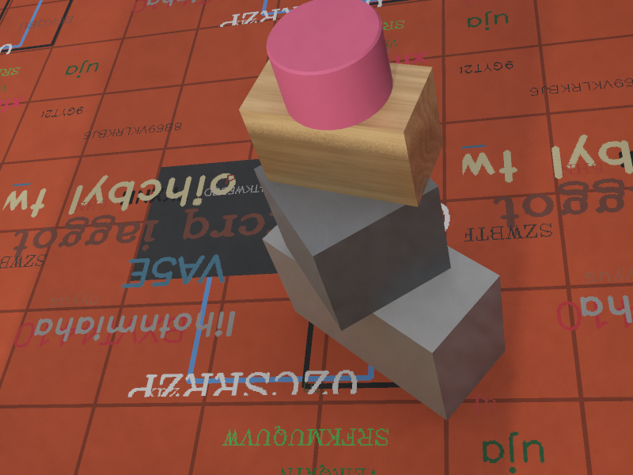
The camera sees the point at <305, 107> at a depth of 8.6 inches.
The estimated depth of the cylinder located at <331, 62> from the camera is 8.2 inches.
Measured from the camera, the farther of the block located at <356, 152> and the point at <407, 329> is the point at <407, 329>.
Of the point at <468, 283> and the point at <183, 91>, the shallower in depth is the point at <468, 283>.
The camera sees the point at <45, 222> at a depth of 16.5 inches.
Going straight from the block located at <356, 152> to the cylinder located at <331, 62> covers 1.3 inches.
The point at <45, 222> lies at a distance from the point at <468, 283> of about 9.6 inches.
